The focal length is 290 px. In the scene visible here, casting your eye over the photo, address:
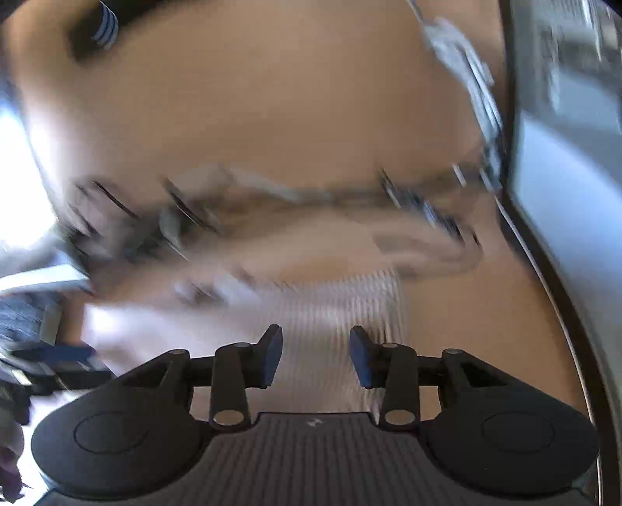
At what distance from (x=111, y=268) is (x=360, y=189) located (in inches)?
14.71

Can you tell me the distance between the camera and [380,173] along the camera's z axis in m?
0.314

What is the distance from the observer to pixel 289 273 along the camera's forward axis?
0.282 m

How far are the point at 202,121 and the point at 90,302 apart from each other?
0.974 feet

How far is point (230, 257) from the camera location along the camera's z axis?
321 mm

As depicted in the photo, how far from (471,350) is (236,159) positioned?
0.309 m

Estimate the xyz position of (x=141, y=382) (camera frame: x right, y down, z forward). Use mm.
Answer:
(-50, 33, 67)

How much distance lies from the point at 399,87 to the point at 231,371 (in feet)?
0.964

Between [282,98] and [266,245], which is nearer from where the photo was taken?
[282,98]

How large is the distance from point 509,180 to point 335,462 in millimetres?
287

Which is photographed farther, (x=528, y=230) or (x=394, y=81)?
(x=394, y=81)

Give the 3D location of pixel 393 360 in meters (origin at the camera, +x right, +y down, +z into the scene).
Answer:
(0.023, 0.029, 0.083)

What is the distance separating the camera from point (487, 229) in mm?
259

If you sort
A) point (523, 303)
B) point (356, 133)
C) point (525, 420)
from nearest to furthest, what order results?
1. point (525, 420)
2. point (523, 303)
3. point (356, 133)

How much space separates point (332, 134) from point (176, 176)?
0.209m

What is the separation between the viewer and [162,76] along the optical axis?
249 mm

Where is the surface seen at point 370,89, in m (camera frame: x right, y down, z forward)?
(0.053, -0.179, 0.255)

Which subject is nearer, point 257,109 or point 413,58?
point 413,58

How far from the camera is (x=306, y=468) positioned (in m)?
0.042

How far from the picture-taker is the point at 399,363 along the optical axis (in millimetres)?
81

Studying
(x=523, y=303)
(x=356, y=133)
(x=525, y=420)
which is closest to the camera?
(x=525, y=420)

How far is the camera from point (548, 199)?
0.176 metres

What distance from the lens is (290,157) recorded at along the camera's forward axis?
12.25 inches
